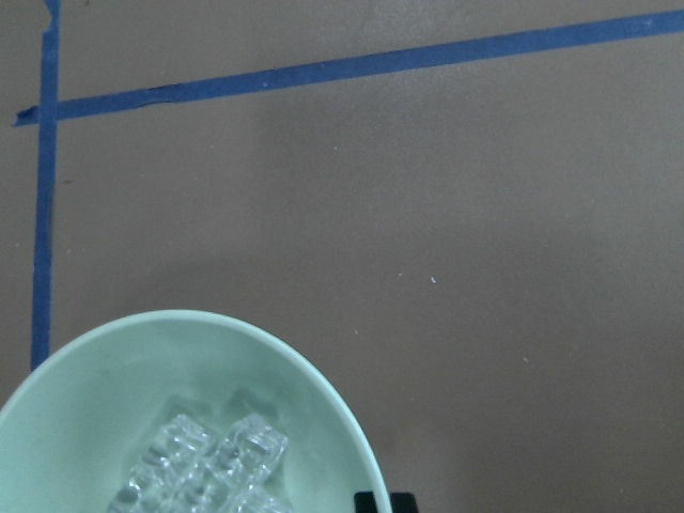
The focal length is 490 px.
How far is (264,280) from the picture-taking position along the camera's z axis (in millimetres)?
219

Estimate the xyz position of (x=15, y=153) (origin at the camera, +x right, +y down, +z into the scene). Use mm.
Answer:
(-165, -51, 248)

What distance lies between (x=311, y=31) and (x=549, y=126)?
0.385ft

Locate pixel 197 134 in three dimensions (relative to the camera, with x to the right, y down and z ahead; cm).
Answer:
(-6.9, -5.7, 23.4)

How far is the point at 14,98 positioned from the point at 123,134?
6.7 cm

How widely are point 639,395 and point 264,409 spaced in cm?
14.7

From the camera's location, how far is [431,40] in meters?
0.23

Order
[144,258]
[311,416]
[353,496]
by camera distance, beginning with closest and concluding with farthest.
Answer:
[353,496] < [311,416] < [144,258]

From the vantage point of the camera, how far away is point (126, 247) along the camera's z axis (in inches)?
9.10

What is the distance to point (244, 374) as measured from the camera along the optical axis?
197mm

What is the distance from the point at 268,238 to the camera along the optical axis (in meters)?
0.22

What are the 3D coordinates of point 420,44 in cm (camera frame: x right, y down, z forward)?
(3.5, -9.6, 22.5)

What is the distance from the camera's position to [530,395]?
197mm

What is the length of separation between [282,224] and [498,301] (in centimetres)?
9.9

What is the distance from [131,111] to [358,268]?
0.447 feet

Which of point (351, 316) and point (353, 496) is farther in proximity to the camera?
point (351, 316)

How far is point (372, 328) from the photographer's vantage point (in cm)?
20.9

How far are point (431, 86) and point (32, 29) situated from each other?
21.0cm

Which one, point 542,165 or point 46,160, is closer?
point 542,165

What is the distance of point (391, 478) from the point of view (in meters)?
0.20

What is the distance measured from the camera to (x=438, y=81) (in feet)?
0.72

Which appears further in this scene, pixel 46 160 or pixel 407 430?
pixel 46 160

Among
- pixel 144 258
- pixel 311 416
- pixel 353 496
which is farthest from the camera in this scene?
pixel 144 258
